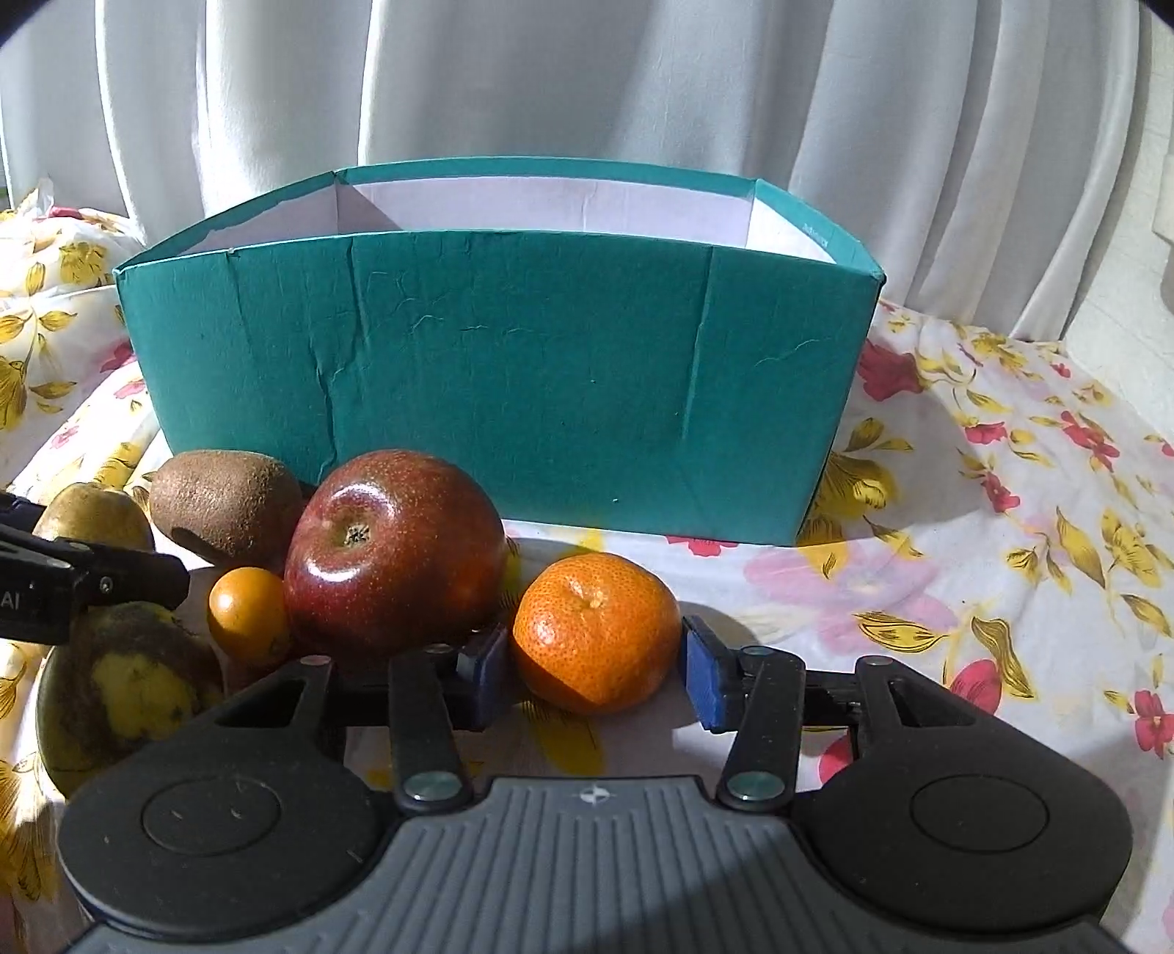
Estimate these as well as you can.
Input: In which direction, leftward or rightward from the camera, would a sideways sweep of the mandarin near [596, 624] bring it into contact with the apple?
[A] rightward [B] leftward
Output: [B] leftward
Input: To widen the gap between the mandarin near [596, 624] and the apple by moving only the mandarin near [596, 624], should it be shoved left or right in the image?
[A] right [B] left
Output: [A] right
Input: Would it be wrong to say the brown kiwi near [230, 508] is in the right half of the picture?
[A] no [B] yes
Output: [B] yes
